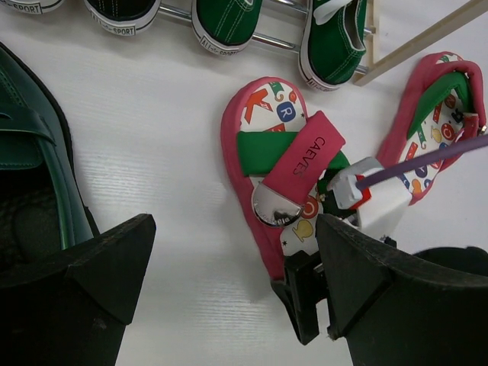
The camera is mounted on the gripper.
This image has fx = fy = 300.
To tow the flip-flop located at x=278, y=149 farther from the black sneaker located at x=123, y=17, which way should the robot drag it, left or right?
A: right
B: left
A
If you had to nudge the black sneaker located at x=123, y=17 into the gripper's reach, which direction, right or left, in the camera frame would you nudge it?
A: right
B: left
A
